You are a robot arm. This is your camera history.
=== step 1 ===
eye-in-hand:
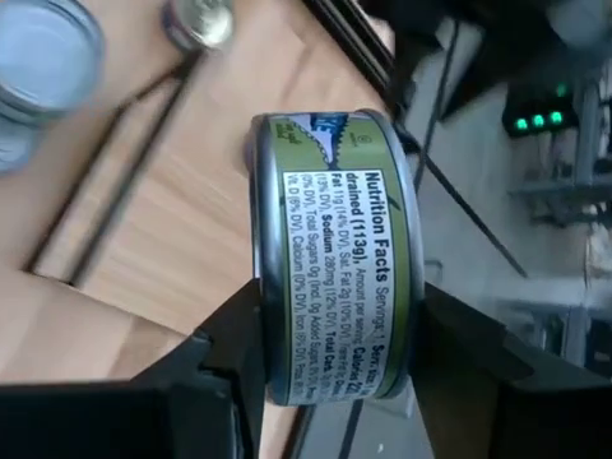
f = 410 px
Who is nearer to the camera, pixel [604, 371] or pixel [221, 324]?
pixel [221, 324]
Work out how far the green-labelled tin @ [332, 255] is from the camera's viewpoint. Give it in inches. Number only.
3.5
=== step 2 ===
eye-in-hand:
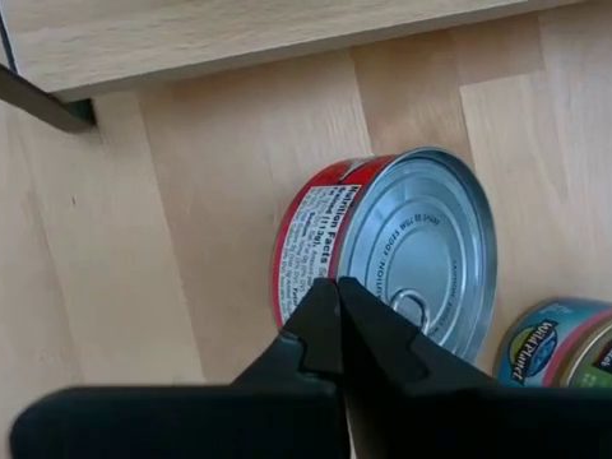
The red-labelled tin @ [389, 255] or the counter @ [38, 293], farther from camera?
counter
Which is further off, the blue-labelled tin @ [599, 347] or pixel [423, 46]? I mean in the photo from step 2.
pixel [423, 46]
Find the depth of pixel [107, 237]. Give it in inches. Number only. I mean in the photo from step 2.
6.5
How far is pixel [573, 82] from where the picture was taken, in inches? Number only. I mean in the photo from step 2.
8.0
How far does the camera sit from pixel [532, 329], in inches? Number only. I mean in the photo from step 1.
115.2
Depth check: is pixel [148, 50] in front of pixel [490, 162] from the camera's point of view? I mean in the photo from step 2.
yes
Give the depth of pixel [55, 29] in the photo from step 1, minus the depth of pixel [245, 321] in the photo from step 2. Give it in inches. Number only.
6.3
